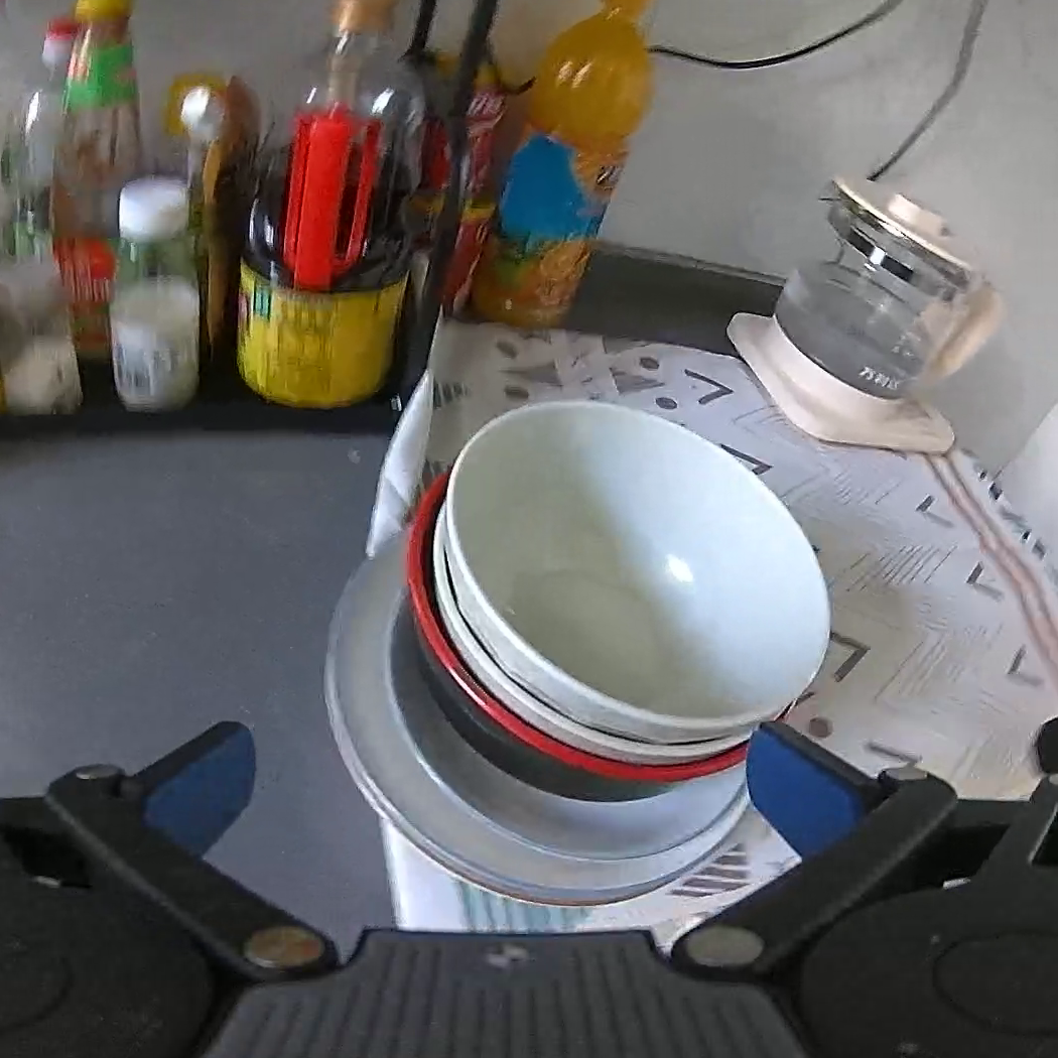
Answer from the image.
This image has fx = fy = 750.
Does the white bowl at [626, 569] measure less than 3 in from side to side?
No.

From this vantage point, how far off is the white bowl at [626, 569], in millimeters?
Approx. 342 mm.

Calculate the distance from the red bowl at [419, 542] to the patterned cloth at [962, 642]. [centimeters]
Approx. 45.2 cm.

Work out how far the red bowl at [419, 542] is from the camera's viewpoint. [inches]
Approx. 10.9 in.

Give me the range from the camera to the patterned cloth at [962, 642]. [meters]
Approx. 0.500 m.

